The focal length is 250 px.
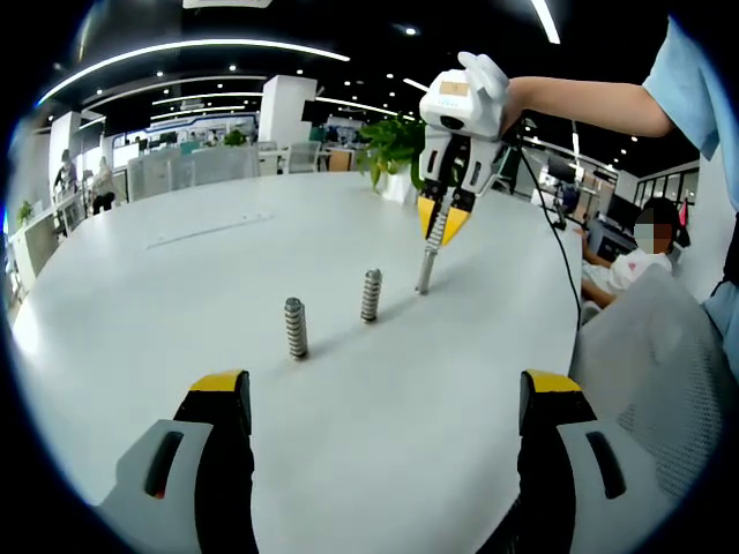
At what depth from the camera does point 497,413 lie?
0.157m

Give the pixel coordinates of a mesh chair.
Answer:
(659, 369)

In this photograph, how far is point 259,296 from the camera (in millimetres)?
255

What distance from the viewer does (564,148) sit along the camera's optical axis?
4.062 m

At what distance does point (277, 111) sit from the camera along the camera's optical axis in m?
3.926

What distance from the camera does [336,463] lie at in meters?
0.117

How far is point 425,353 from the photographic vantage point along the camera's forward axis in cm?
21.6

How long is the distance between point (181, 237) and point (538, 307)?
2.070 ft

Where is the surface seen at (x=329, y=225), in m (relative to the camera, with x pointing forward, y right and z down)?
(0.478, -0.099, -0.088)

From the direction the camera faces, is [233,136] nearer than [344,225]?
No

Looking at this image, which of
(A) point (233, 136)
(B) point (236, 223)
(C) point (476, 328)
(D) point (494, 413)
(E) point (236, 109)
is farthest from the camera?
(E) point (236, 109)

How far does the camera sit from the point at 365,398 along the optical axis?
166mm

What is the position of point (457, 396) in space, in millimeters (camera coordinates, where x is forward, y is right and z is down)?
(174, 64, 104)

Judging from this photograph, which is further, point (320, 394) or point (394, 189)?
point (394, 189)

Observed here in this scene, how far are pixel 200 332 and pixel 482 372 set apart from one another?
27.2 cm

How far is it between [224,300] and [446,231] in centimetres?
26.1

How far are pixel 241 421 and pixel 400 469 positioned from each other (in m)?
0.109

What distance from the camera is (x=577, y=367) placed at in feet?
0.671
